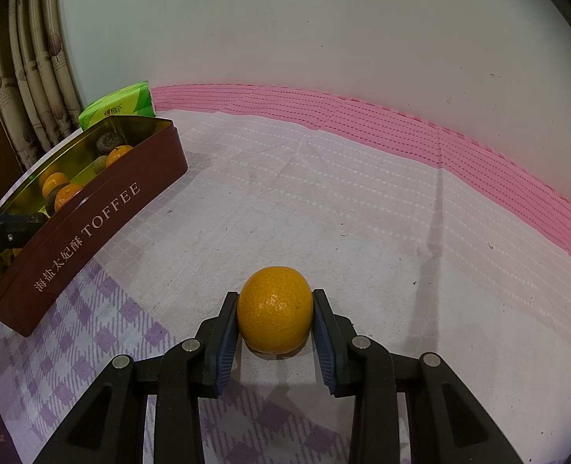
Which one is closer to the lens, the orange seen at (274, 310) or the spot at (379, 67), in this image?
the orange seen at (274, 310)
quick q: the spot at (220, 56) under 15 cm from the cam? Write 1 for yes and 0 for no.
0
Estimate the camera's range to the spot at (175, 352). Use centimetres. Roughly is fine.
about 7 cm
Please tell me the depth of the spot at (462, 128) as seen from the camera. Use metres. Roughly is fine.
about 0.28 m
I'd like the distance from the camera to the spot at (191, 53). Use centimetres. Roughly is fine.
about 40 cm
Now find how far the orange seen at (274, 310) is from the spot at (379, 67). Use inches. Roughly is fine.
about 15 in
